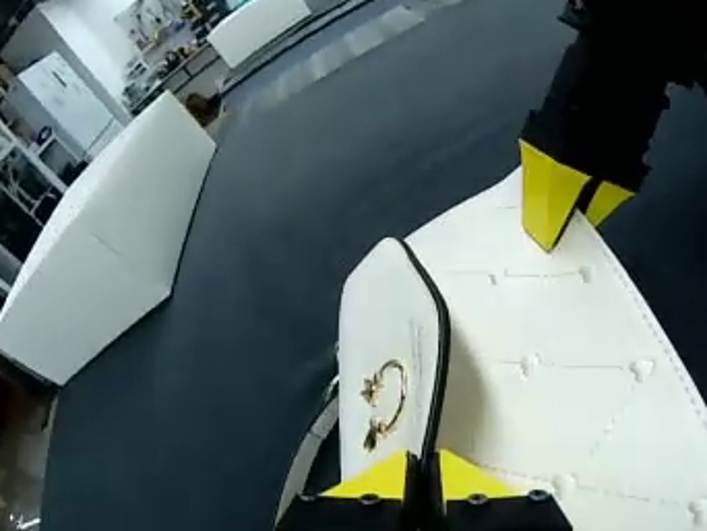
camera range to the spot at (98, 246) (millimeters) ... 424
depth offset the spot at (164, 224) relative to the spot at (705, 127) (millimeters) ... 300
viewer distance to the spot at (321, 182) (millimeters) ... 446
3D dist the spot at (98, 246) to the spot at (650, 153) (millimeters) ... 518
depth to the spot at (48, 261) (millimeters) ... 422
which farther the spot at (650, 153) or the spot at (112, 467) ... spot at (112, 467)
